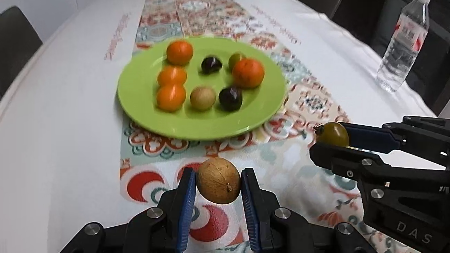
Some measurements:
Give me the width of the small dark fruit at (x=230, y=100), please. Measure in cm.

2.6

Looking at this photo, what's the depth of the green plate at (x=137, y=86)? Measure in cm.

25.2

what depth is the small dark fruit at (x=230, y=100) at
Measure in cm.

23.1

